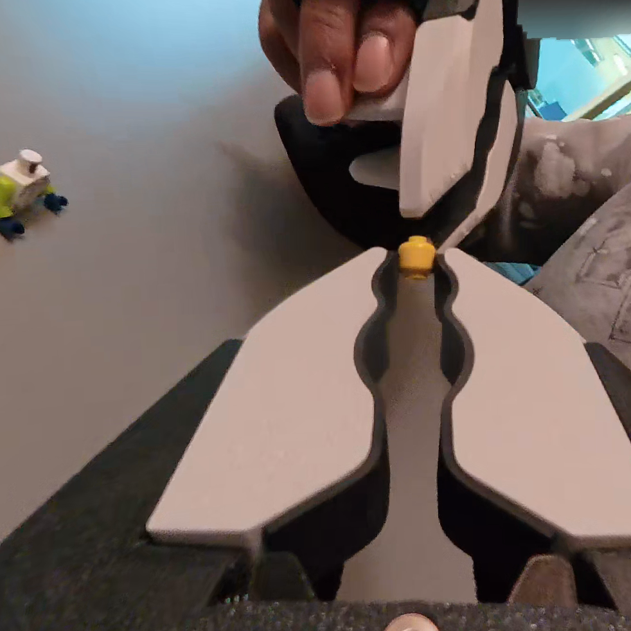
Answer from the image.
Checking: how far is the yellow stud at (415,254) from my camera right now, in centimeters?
13.1 centimeters.
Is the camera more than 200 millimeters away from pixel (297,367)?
No.
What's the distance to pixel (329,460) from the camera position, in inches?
2.9 inches.
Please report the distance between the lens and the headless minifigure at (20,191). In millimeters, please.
169 millimeters.
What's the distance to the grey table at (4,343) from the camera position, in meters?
0.156 meters.
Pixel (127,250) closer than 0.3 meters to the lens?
Yes.
